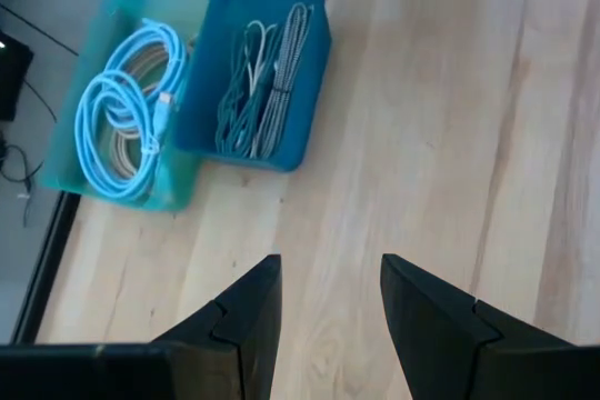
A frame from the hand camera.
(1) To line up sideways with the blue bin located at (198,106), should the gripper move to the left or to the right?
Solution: left
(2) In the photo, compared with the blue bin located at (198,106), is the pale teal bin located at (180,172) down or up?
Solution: down
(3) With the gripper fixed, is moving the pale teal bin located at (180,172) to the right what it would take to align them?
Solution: yes
